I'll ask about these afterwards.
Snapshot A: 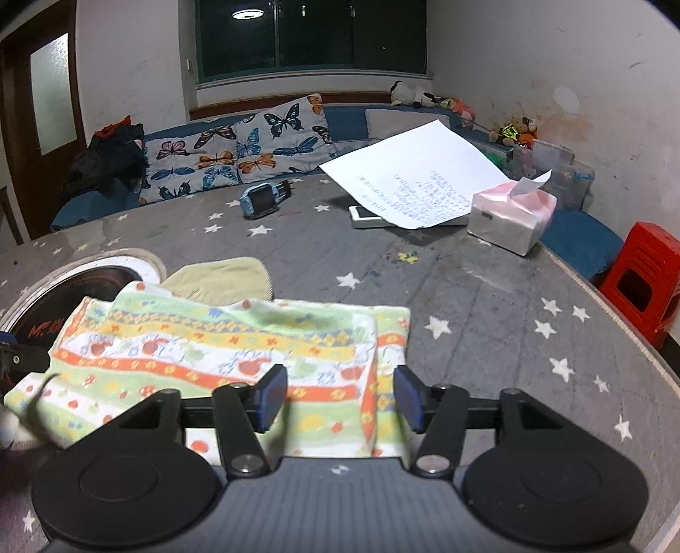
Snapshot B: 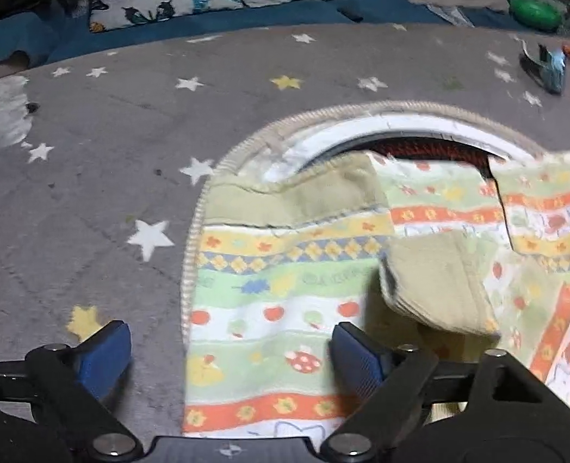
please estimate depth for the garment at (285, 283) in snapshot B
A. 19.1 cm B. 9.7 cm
A

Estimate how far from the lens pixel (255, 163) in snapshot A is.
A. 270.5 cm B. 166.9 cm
B

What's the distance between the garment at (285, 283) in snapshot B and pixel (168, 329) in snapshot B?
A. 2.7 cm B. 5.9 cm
B

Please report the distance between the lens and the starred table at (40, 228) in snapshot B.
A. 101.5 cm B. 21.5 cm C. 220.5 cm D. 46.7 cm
B

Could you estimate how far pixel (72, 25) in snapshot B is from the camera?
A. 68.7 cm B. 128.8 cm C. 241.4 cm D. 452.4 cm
B

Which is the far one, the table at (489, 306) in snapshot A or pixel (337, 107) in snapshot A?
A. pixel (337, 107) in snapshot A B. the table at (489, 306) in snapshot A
A

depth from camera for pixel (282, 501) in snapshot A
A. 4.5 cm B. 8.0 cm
A

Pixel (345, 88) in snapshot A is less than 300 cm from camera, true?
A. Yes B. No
A

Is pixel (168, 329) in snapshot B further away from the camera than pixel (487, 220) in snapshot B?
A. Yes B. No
B

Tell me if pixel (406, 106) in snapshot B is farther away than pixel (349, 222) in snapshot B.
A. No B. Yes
B

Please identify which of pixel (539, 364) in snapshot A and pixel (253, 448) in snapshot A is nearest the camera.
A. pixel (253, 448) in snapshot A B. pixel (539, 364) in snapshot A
A

